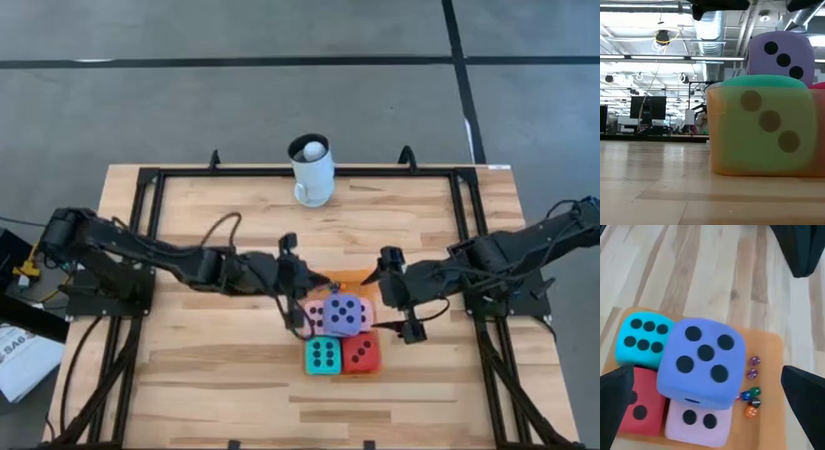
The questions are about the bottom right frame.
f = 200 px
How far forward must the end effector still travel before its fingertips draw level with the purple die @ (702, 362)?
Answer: 2.9 inches.
